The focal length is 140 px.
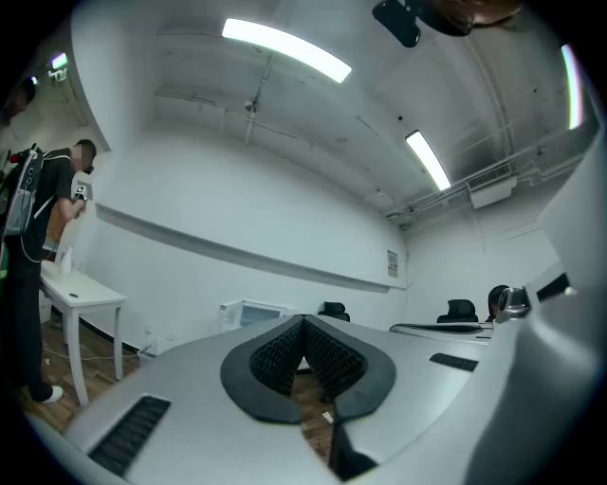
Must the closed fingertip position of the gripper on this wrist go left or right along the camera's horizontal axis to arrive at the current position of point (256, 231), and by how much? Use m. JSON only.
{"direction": "left", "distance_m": 0.559}

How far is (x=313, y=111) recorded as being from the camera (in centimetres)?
151.1

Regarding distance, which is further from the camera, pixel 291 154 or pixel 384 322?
pixel 384 322

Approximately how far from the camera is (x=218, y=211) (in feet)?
4.857

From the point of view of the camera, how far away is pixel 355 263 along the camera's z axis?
7.427 ft

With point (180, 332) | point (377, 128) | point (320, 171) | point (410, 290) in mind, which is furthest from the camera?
point (410, 290)

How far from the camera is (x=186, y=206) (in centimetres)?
131.8

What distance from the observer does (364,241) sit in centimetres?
250.8

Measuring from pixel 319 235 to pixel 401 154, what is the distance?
1919mm

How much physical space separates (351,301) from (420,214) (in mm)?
2673

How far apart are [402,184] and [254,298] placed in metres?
3.223

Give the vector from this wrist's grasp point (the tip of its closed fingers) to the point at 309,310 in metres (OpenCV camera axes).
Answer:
(0.080, 0.852, 1.758)

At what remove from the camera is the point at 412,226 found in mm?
3212

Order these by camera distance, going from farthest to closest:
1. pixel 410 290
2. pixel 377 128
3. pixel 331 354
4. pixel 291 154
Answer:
pixel 410 290, pixel 291 154, pixel 377 128, pixel 331 354

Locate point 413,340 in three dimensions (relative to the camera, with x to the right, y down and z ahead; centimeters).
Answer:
(5.9, 5.2, 5.7)

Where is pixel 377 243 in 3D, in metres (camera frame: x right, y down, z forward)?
(1.474, -0.014, 2.683)

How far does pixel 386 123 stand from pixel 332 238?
6.110 ft

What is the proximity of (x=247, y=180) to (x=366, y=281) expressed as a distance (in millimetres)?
2465

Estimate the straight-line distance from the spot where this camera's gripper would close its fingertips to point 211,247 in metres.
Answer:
1.736

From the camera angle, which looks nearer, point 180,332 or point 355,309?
point 180,332

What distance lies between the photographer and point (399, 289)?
2.890 meters

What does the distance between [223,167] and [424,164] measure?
264.3 centimetres

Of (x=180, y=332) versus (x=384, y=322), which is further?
(x=384, y=322)

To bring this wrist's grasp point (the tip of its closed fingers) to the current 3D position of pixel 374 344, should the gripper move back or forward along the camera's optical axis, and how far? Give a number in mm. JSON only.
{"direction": "back", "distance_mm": 48}

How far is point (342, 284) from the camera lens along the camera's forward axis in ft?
7.264

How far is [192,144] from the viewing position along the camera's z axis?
4.748 ft

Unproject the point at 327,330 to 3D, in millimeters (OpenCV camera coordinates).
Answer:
(16, 55, 83)
